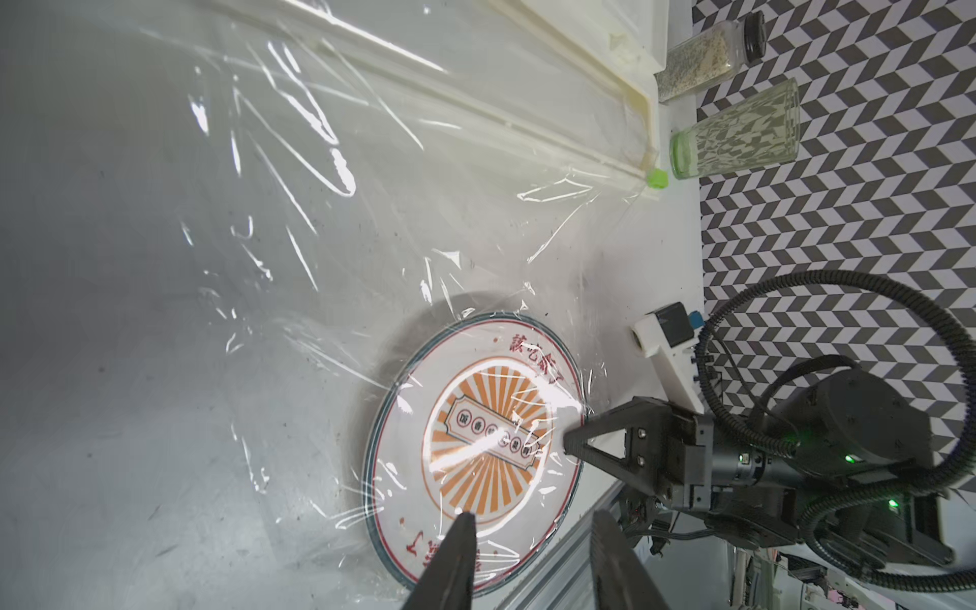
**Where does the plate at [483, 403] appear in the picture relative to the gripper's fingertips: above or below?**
above

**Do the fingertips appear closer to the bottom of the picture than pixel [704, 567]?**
no

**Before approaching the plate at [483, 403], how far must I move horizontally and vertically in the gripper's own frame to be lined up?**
13 millimeters to the left, then 82 millimeters down

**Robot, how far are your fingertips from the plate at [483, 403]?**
159 millimeters

